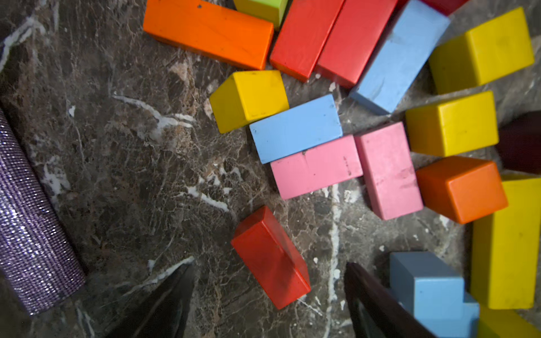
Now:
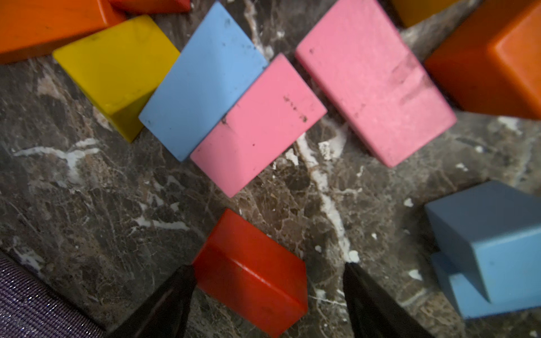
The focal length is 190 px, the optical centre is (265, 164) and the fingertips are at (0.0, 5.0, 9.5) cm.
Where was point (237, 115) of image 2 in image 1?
[313, 154]
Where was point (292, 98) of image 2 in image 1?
[348, 159]
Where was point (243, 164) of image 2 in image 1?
[302, 182]
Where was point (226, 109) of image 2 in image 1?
[308, 147]
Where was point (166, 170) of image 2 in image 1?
[235, 162]
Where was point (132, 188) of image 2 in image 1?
[200, 163]
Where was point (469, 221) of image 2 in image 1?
[414, 266]
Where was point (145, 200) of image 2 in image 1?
[205, 176]
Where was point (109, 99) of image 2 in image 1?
[251, 111]
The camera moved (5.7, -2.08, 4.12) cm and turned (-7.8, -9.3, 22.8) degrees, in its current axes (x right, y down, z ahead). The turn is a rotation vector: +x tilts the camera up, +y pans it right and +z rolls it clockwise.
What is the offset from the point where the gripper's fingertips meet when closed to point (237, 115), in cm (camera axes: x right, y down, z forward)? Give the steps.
Match in image 1: (313, 154)
Lens distortion: small
Corrected for the turn = (313, 154) rotated by (7.8, 9.3, -22.8) degrees = (335, 101)
Disparity in x = 335 - 237 = 98 px
Pixels from centre = 335 - 265 = 70 px
Depth = (focal length * move right - pixels from centre * move ahead) / disparity = (190 * 5.7 - 70 * 4.12) / 98 = (1083 - 288.4) / 98 = 794.6 / 98 = 8.1 cm
Right of the camera ≈ -1.2 cm
Down from the camera ≈ -1.9 cm
Offset = (right, down, depth) - fingertips = (-1.2, -1.9, 8.1) - (0.0, 5.0, 9.5) = (-1.2, -6.9, -1.4) cm
If I closed now, would that point be between the fingertips? no
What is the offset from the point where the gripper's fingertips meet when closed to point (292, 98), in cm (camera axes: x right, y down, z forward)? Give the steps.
Match in image 1: (348, 159)
Lens distortion: small
Corrected for the turn = (348, 159) rotated by (7.8, 9.3, -22.8) degrees = (375, 90)
Disparity in x = 375 - 292 = 83 px
Pixels from centre = 375 - 265 = 110 px
Depth = (focal length * move right - pixels from centre * move ahead) / disparity = (190 * 5.7 - 110 * 4.12) / 83 = (1083 - 453.2) / 83 = 629.8 / 83 = 7.6 cm
Right of the camera ≈ 1.1 cm
Down from the camera ≈ -2.4 cm
Offset = (right, down, depth) - fingertips = (1.1, -2.4, 7.6) - (0.0, 5.0, 9.5) = (1.1, -7.4, -1.9) cm
If I closed now, would that point be between the fingertips? no
